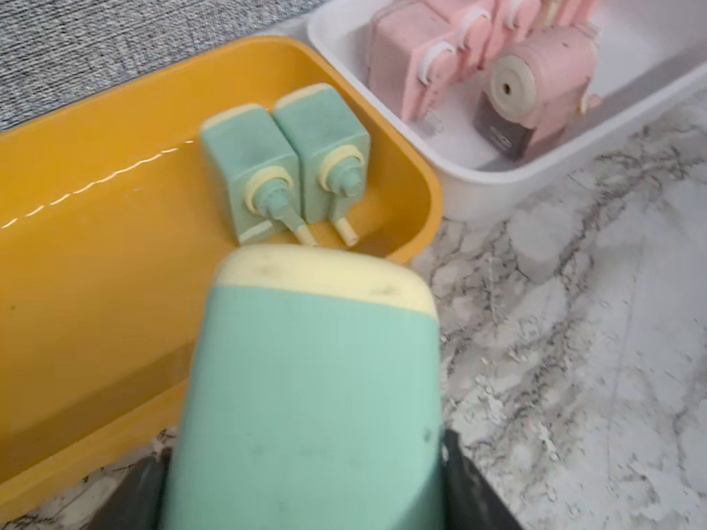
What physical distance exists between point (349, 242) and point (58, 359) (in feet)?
0.704

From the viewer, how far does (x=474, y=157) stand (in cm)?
40.9

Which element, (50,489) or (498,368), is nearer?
(50,489)

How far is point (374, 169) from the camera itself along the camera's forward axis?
346 millimetres

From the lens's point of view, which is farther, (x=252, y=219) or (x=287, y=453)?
(x=252, y=219)

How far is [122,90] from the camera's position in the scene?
35.1 centimetres

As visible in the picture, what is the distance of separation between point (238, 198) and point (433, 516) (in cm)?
25.4

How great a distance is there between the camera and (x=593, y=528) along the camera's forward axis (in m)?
0.287

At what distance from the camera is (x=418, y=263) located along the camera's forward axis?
0.357 metres

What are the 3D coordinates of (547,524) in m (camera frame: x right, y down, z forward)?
(0.101, 0.129, 0.286)

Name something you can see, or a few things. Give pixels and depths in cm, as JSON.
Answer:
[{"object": "mint green pencil sharpener", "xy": [305, 438], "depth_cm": 7.7}]

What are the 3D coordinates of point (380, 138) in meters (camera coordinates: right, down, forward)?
(0.017, -0.084, 0.328)

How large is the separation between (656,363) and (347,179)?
0.225 meters

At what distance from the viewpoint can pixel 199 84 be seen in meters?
0.387

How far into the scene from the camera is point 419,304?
0.095m

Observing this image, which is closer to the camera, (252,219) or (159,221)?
(252,219)

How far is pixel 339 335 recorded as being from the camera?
0.086 metres

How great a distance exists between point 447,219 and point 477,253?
34 mm
